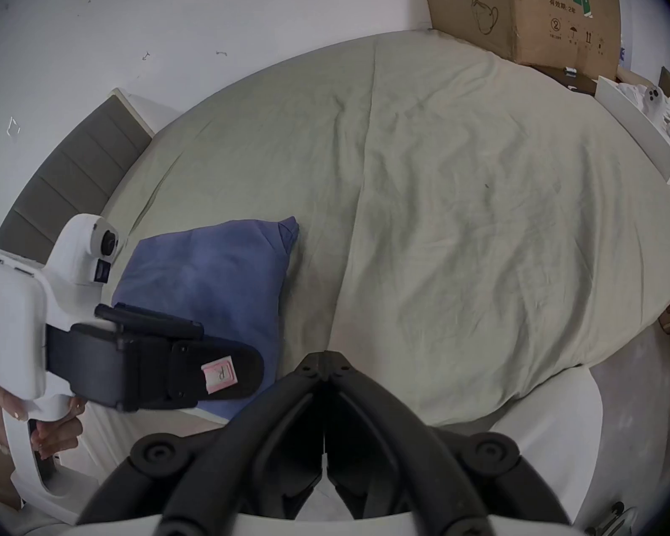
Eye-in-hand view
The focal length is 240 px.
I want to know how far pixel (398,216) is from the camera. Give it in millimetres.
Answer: 214
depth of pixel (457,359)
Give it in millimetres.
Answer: 150
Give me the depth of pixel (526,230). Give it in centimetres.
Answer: 17.3
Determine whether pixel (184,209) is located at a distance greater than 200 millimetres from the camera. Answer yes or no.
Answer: yes
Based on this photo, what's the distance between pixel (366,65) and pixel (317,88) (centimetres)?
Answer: 15.9
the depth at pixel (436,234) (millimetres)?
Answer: 196
